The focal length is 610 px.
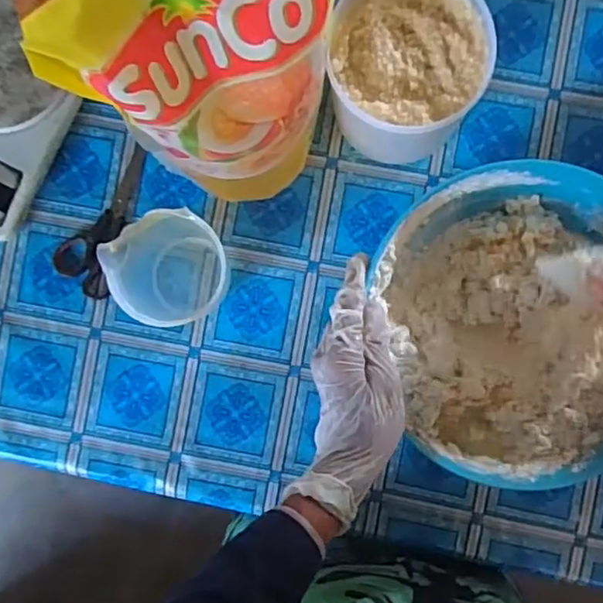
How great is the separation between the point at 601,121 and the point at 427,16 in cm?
20.3

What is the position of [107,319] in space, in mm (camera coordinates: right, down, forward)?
(-182, 18, 579)

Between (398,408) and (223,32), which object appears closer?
(223,32)

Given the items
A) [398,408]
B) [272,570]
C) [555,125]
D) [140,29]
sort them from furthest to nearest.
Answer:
[555,125] > [398,408] > [272,570] > [140,29]

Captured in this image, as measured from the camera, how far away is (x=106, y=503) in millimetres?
1292

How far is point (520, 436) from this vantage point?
479 mm

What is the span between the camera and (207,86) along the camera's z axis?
0.396m

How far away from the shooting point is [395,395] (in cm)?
42.9

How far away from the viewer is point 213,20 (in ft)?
1.179

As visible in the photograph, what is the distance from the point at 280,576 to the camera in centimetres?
38.9

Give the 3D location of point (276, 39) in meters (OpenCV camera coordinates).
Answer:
(-0.014, -0.156, 0.373)

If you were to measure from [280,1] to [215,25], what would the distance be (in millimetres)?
41

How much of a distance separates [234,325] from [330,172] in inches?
6.65

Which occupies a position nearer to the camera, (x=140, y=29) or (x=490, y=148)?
(x=140, y=29)

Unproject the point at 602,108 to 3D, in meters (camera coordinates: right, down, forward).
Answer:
(0.278, -0.176, 0.557)

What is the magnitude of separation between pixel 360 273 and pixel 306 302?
11.8cm

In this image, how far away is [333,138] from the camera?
0.570 m

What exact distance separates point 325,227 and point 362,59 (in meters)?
0.152

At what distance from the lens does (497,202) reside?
0.509 m

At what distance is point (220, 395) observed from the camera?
1.862 ft

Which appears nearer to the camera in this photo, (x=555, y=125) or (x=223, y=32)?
(x=223, y=32)

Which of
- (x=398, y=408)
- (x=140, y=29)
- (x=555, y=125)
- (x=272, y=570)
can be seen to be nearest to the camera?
(x=140, y=29)

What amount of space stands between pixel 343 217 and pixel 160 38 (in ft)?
0.831
